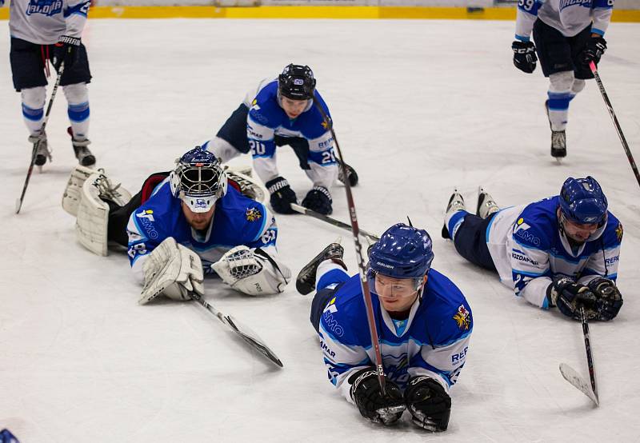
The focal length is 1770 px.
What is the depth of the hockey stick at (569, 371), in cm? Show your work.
Edges: (582, 308), (595, 406)
Real size ≈ 34.1 cm
Size in pixels = √((595 − 582)² + (406 − 308)²) = 99 px
Distance from the camera = focal length × real size / size in pixels = 1770 × 34.1 / 99 = 609.7 cm
